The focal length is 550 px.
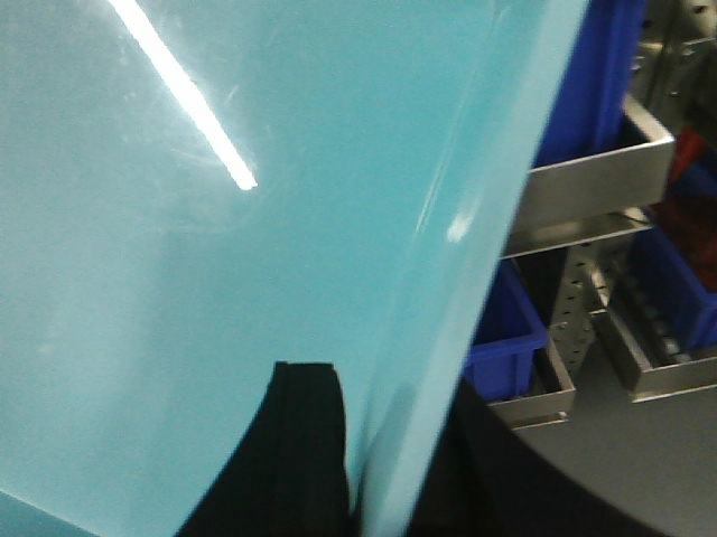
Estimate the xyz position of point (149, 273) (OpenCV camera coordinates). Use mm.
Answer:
(-70, 8, 186)

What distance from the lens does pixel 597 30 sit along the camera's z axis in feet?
1.335

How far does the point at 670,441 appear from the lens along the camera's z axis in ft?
3.379

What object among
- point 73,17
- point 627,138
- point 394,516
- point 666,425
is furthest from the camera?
point 666,425

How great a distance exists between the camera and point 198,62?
17.7 centimetres

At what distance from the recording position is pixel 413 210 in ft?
0.575

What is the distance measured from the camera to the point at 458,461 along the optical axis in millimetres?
80

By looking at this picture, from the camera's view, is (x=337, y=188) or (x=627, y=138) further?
(x=627, y=138)

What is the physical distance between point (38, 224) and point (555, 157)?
1.378 ft

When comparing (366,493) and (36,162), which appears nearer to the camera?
(366,493)

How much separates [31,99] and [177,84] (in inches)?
1.93

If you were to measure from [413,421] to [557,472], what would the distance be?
2.1 cm

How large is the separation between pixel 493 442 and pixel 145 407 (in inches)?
5.76

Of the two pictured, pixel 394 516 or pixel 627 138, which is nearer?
pixel 394 516

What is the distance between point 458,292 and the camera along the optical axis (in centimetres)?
9.4

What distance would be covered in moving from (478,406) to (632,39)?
406mm

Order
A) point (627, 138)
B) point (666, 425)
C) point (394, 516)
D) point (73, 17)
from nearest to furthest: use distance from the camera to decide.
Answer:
point (394, 516) → point (73, 17) → point (627, 138) → point (666, 425)

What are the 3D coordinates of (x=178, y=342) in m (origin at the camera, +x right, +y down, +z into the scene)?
(-0.061, 0.032, 0.189)

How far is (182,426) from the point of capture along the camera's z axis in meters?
0.190

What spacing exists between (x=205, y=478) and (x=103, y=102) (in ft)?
0.432

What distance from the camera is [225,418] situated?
19.0cm

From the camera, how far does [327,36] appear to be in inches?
7.17

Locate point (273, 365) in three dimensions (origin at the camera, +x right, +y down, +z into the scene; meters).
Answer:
(-0.029, 0.040, 0.191)
